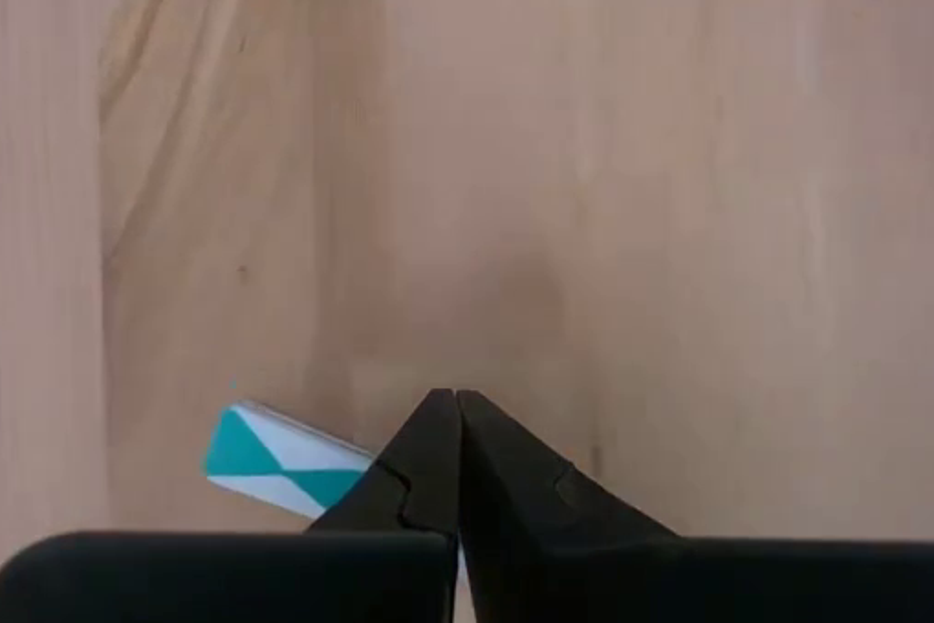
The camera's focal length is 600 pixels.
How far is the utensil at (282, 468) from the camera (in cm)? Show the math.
Real size ≈ 1.6 cm
Opposite edges: (269, 502), (301, 424)
Apparent size = √((301 − 269)² + (502 − 424)²) = 84 px
Distance = focal length × real size / apparent size = 600 × 1.6 / 84 = 11.4 cm
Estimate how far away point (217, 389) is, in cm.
11.6
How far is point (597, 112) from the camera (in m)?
0.108
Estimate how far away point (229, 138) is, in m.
0.117
